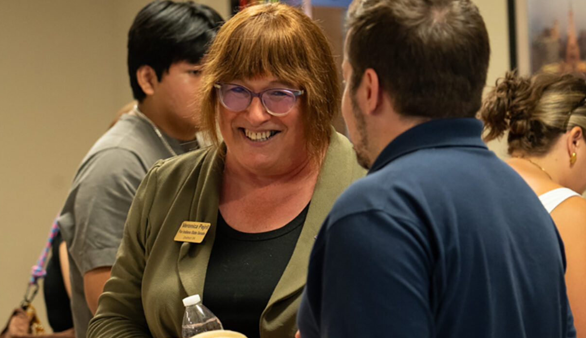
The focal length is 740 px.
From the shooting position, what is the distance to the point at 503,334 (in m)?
0.99

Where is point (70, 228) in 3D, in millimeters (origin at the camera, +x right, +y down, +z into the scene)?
(-633, 170, 2102)

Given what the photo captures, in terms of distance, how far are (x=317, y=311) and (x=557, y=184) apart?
3.89 ft

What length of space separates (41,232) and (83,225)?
296cm

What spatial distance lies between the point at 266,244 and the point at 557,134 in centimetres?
92

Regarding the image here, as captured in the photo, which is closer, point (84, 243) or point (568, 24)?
point (84, 243)

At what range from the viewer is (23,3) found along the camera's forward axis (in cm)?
469

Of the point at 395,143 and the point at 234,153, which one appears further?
the point at 234,153

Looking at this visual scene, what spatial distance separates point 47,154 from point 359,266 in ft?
14.0

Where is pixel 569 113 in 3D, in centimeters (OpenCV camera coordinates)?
(75, -15, 203)

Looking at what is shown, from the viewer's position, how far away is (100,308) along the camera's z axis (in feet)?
5.63

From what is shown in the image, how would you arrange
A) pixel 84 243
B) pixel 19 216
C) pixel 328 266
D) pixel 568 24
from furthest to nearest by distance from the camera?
pixel 19 216
pixel 568 24
pixel 84 243
pixel 328 266

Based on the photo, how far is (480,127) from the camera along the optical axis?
1045 mm

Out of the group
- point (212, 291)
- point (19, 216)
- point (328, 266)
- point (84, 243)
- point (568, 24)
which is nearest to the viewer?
point (328, 266)

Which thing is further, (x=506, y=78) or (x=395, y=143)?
(x=506, y=78)

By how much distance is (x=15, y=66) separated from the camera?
465 cm

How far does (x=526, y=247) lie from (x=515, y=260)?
34 mm

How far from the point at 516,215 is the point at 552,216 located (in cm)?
93

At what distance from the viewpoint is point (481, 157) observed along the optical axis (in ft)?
3.37

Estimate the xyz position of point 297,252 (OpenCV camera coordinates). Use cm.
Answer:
(1, 18, 157)

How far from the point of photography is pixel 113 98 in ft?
17.3

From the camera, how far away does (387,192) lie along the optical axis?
0.93m

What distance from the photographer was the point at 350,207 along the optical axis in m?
0.93
